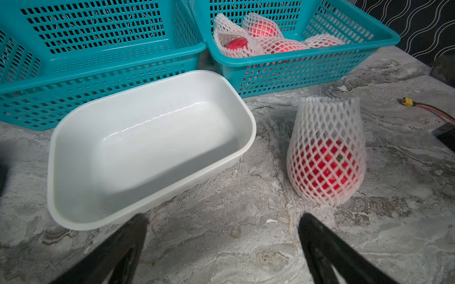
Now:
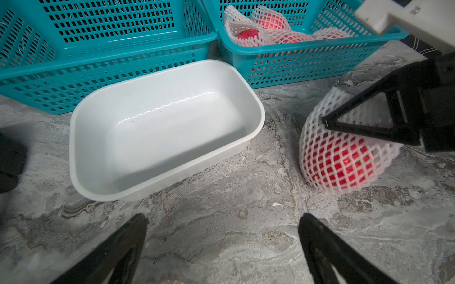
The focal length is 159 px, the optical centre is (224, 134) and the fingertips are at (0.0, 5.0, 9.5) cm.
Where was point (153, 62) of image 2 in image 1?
[141, 74]
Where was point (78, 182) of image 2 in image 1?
[55, 209]
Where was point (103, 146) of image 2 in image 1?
[89, 163]
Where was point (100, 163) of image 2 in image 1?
[83, 182]
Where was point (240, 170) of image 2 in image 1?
[233, 185]
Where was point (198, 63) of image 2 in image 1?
[187, 73]
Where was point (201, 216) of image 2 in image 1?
[191, 236]
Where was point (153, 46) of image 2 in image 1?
[141, 59]
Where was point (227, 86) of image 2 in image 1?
[218, 96]
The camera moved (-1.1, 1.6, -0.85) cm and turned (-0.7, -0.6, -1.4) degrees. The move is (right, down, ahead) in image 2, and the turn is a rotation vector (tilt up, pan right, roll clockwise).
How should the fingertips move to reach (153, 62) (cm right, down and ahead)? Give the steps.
Match in image 1: (141, 74)
Lens distortion: small
Corrected for the turn = (141, 74) rotated by (0.7, 0.6, 1.4) degrees = (144, 70)
Disparity in x = 144 - 153 = -9 px, too small to triangulate
Depth ≈ 25.1 cm
Right of the camera ≈ -11.1 cm
Down from the camera ≈ -10.6 cm
Offset = (right, down, depth) - fingertips = (-11.1, -10.6, 25.1) - (0.0, 5.0, 9.5) = (-11.1, -15.6, 15.6) cm
Is that point where the fingertips would close? no
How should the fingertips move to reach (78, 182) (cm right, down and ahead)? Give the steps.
Match in image 1: (55, 209)
Lens distortion: small
Corrected for the turn = (55, 209) rotated by (0.7, 0.6, 1.4) degrees = (58, 202)
Disparity in x = 58 - 78 = -20 px
Pixels from centre = 58 - 224 = -166 px
Depth = (focal length × move right - pixels from centre × move ahead) / disparity = (159 × (-1.1) - (-166) × (-0.85)) / (-20) = (-174.9 - 141.1) / (-20) = -316 / (-20) = 15.8 cm
Right of the camera ≈ -14.5 cm
Down from the camera ≈ 4.5 cm
Offset = (right, down, depth) - fingertips = (-14.5, 4.5, 15.8) - (0.0, 5.0, 9.5) = (-14.5, -0.5, 6.3) cm
Is that point where the fingertips would close? no
